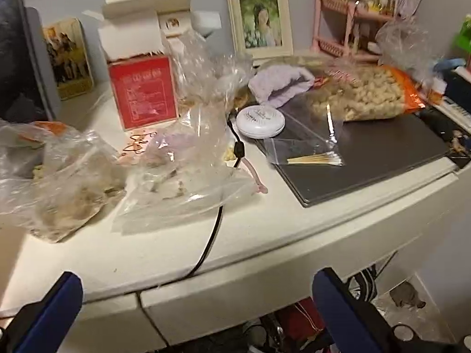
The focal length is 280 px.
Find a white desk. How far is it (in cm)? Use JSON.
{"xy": [273, 234], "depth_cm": 31.5}
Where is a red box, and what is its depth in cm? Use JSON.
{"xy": [143, 90], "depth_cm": 45.3}
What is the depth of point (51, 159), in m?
0.334
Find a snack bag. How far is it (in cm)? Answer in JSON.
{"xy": [365, 94], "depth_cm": 38.7}
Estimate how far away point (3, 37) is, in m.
0.322
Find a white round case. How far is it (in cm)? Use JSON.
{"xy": [261, 120], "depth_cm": 39.6}
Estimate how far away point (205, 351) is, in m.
0.690
